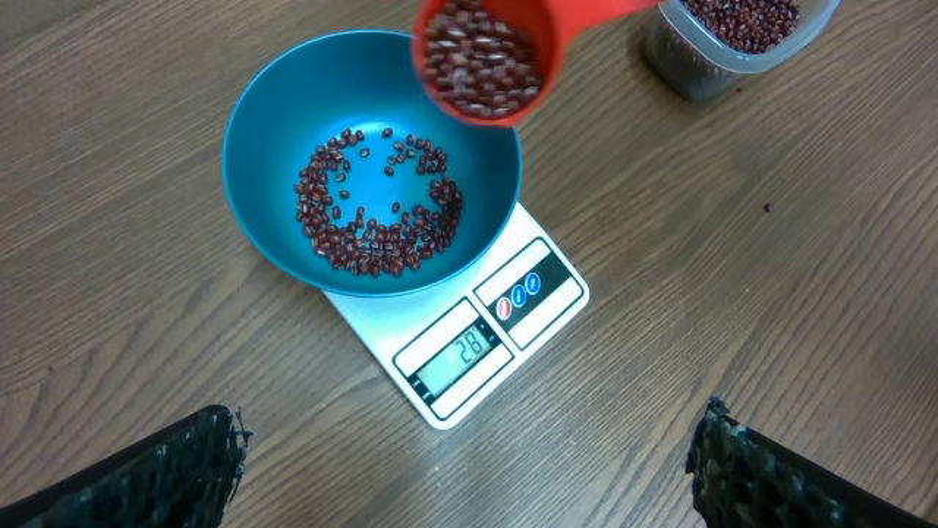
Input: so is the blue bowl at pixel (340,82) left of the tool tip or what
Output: Yes.
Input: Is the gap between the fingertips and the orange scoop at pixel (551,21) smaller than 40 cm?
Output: Yes.
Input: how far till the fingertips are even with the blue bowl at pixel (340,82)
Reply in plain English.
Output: Counting only the direction the gripper points, the blue bowl at pixel (340,82) is ahead of the jaw tips by 25.9 cm.
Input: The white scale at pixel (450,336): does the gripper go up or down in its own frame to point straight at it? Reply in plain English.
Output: For pointing at the white scale at pixel (450,336), the required vertical shift in gripper coordinates is down.
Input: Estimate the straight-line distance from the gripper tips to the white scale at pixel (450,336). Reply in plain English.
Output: From the end effector fingertips to the white scale at pixel (450,336) it is 23.3 cm.
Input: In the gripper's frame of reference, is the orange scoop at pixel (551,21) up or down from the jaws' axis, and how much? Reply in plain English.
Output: In gripper coordinates, the vertical correction needed to align with the orange scoop at pixel (551,21) is 7.6 cm up.
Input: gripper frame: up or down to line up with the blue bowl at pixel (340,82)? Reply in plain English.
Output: For pointing at the blue bowl at pixel (340,82), the required vertical shift in the tool frame is up.
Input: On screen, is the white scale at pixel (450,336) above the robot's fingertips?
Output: Yes.
